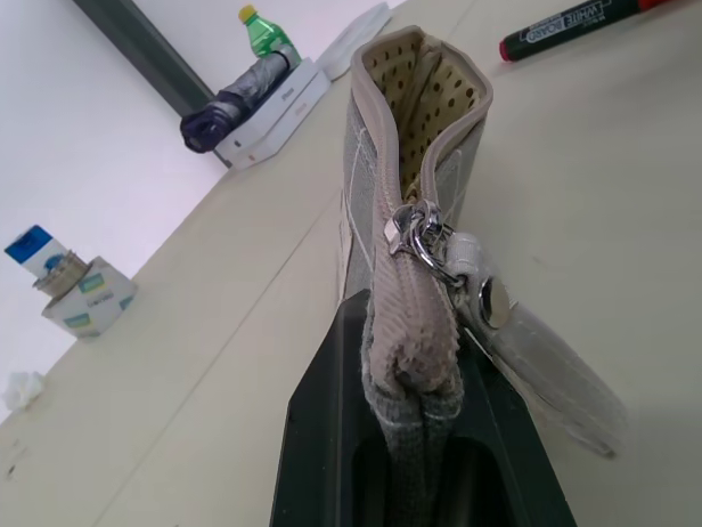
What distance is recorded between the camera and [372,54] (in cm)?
15.2

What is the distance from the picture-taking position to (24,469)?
37.5cm

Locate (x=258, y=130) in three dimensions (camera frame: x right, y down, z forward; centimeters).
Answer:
(-11.7, -16.7, 56.8)

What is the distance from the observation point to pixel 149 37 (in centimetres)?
86.1

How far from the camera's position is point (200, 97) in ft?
3.072

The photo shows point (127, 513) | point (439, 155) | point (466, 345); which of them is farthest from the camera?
point (127, 513)

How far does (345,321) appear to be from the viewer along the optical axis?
0.077 meters

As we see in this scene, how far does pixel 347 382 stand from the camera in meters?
0.066

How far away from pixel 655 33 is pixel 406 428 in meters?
0.262

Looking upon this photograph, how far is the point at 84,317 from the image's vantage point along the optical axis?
505 mm

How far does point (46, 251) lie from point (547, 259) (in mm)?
522

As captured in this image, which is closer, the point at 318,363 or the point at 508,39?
the point at 318,363

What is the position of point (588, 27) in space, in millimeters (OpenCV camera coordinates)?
(142, -141, 271)

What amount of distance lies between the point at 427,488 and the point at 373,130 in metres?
0.084

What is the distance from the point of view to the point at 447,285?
68 millimetres

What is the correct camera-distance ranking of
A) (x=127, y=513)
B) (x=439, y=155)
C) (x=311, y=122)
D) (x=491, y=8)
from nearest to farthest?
(x=439, y=155), (x=127, y=513), (x=491, y=8), (x=311, y=122)

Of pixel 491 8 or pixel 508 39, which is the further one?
pixel 491 8

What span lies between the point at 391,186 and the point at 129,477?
25.8cm

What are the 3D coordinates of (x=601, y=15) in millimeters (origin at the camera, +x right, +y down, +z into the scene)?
(146, -145, 264)

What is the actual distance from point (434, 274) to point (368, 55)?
110 millimetres

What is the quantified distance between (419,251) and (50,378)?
0.596 m

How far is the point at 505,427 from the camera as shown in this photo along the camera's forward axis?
6.0 cm

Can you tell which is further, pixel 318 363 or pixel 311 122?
pixel 311 122
